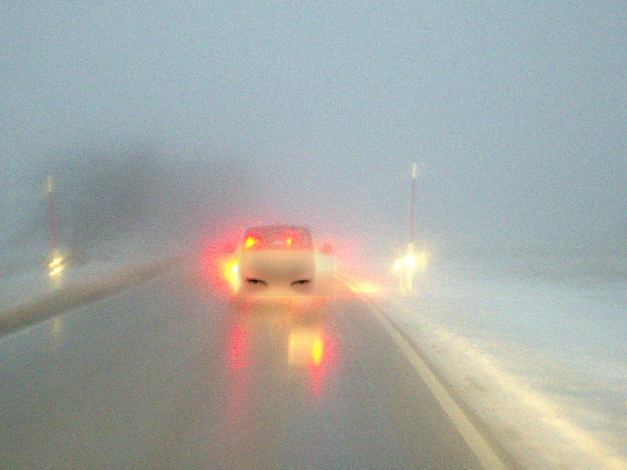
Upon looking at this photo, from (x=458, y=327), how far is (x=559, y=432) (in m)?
7.69

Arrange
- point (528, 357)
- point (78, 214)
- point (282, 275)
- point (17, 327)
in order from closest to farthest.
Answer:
point (528, 357) → point (17, 327) → point (282, 275) → point (78, 214)

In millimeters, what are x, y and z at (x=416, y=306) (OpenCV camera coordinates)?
(1671, 1150, 21762)

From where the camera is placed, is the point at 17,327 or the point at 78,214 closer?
the point at 17,327

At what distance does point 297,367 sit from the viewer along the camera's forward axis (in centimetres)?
2164

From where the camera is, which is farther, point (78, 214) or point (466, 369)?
point (78, 214)

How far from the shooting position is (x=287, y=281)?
21.6 metres

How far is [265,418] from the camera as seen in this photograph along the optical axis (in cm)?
1002

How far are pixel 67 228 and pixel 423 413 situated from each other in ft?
53.3

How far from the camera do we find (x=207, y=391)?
37.0ft

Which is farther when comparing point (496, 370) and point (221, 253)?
point (221, 253)

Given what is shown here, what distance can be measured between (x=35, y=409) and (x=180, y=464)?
2.52m

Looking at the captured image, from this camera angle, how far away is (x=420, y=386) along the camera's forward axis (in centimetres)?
1183

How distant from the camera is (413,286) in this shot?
25.6 meters

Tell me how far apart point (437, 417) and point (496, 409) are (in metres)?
0.82

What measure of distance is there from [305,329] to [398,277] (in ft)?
14.7

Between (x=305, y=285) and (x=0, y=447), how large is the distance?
13030 millimetres

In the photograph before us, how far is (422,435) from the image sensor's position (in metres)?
9.32

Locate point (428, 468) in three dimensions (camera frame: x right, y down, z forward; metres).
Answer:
(0.69, 1.39, 8.07)

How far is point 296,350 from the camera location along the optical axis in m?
21.7

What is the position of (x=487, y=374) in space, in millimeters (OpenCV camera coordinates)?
(1642, 1306, 12657)

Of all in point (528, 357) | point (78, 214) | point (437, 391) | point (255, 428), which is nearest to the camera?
point (255, 428)

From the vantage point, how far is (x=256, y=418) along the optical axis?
1004 centimetres
